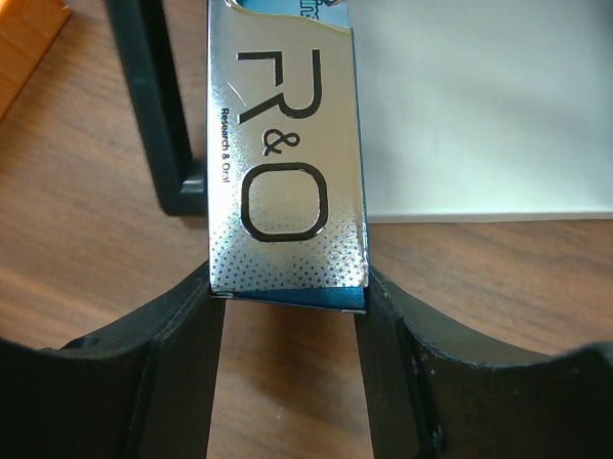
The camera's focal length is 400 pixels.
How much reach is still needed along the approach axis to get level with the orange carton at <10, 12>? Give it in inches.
About 3.9 in along the axis.
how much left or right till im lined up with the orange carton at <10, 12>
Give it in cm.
12.3 cm to the left, approximately.
